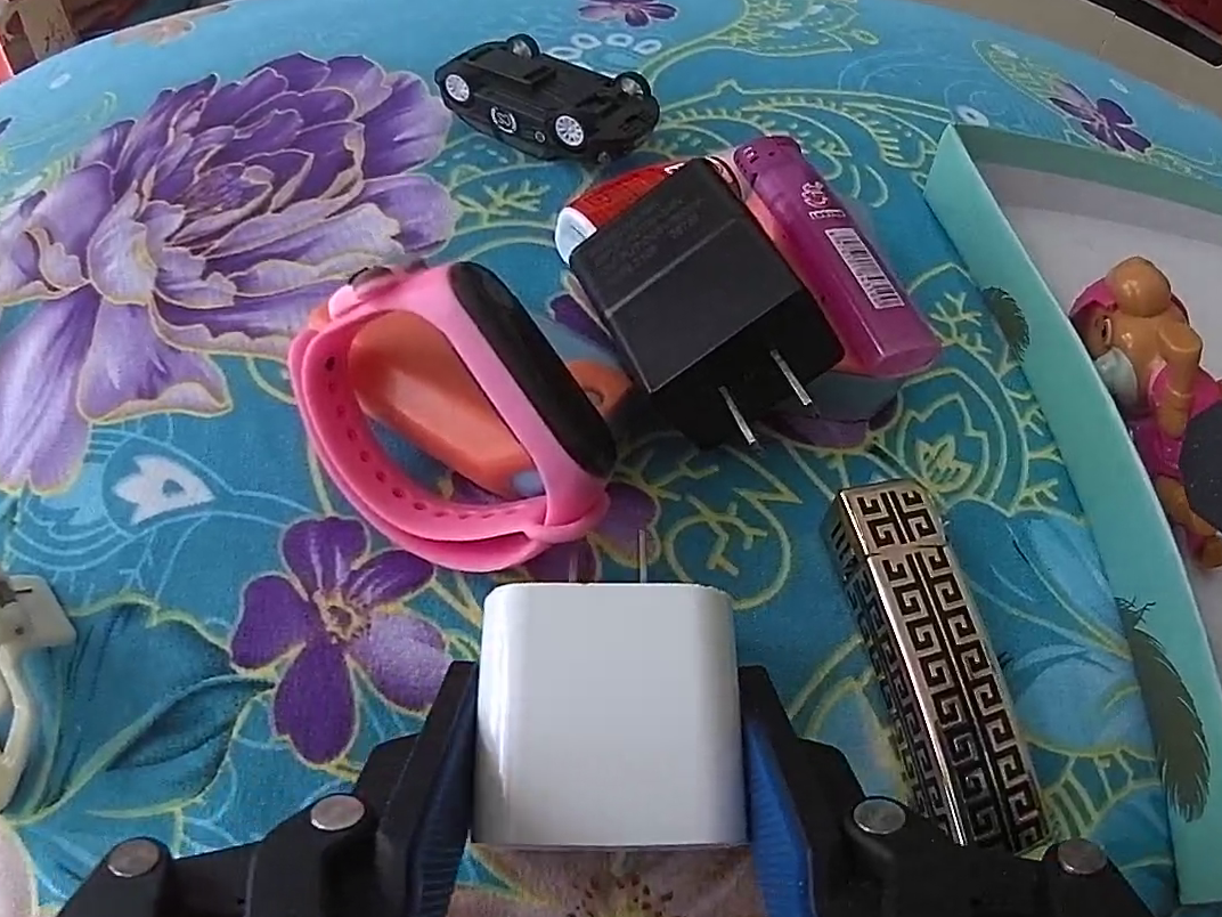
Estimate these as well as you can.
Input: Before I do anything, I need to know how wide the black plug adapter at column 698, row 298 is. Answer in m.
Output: 0.037 m
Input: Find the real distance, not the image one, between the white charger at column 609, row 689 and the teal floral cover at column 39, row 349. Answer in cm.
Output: 20.0 cm
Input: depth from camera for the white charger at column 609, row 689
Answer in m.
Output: 0.102 m
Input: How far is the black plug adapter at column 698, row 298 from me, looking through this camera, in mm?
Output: 131 mm
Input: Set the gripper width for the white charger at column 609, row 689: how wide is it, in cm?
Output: 4.0 cm
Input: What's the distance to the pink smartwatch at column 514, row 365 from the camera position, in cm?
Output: 11.2 cm
